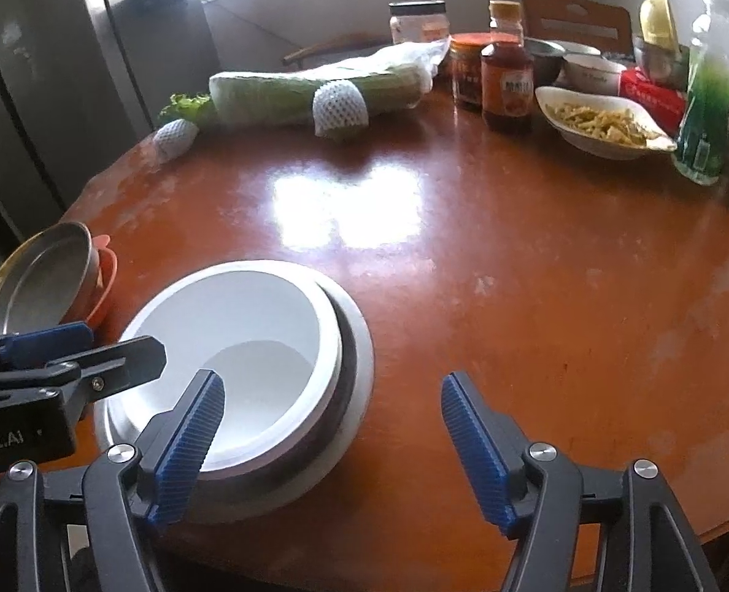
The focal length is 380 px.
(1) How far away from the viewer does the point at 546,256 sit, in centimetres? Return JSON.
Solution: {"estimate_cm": 25.0}
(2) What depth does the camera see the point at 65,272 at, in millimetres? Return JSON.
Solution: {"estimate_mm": 257}
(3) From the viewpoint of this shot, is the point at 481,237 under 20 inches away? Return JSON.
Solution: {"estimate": true}
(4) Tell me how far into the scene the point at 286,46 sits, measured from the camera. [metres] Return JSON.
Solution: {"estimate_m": 1.188}
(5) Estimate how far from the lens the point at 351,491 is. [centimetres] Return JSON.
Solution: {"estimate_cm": 16.3}
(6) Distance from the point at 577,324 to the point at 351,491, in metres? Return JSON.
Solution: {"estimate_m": 0.161}
